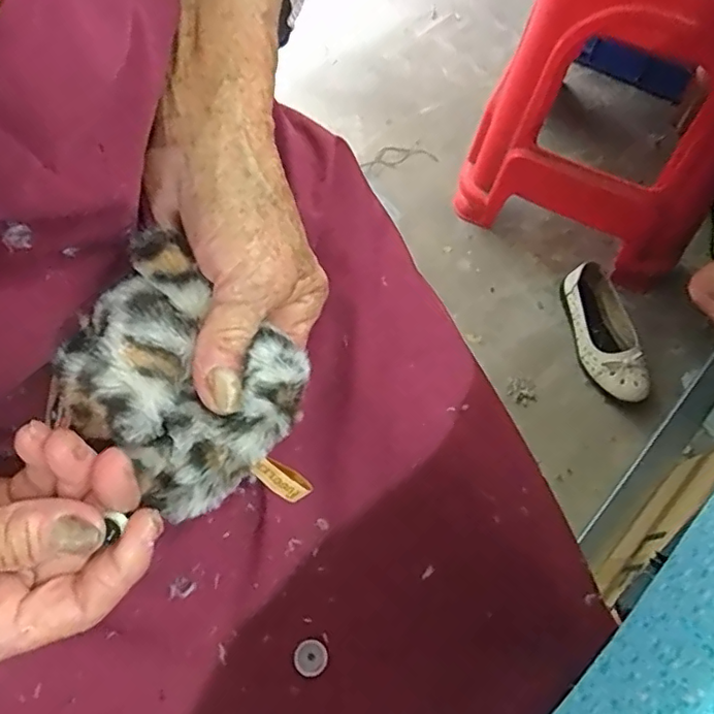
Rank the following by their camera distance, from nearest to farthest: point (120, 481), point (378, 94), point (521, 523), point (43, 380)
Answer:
point (120, 481), point (43, 380), point (521, 523), point (378, 94)

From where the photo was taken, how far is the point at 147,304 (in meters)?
0.234

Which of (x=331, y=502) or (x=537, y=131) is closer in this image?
(x=331, y=502)

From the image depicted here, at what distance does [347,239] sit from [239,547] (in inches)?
6.97

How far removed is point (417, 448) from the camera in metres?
0.317

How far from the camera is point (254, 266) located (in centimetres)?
22.2

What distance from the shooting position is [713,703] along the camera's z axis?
133mm

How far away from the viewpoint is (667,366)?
3.218ft

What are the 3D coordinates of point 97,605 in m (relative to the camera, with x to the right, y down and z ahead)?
(-0.095, 0.090, 0.214)

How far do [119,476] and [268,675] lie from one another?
0.149 metres

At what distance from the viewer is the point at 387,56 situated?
122.0 cm

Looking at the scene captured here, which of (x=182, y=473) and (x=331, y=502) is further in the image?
(x=331, y=502)

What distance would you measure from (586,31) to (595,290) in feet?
1.302

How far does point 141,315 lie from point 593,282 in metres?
0.891

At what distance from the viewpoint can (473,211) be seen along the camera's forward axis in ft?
3.460

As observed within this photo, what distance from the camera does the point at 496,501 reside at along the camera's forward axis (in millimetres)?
312

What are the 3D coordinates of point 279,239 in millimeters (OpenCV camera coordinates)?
(-30, -46, 229)

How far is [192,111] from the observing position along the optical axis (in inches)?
8.87

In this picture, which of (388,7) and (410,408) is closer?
(410,408)

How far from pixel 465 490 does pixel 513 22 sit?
1.127 m

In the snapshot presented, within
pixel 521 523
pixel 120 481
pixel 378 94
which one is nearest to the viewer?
pixel 120 481

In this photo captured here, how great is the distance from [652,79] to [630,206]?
0.363 m

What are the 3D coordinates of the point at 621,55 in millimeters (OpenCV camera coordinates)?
(499, -569, 1108)
